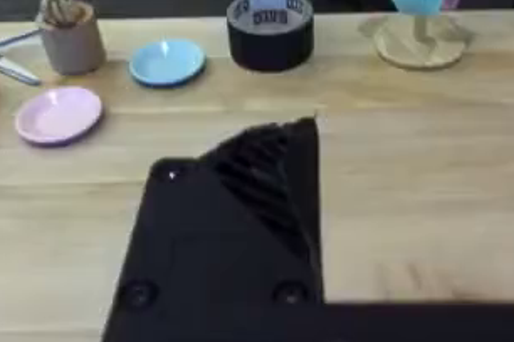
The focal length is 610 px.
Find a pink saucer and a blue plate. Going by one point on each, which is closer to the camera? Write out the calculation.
Pink saucer: pixel (57, 114), depth ~ 60.0 cm
Blue plate: pixel (167, 64), depth ~ 66.3 cm
Depths: 60.0 < 66.3
Closer: pink saucer
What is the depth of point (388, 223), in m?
0.492
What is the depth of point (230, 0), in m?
2.497
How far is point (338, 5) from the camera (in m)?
2.334
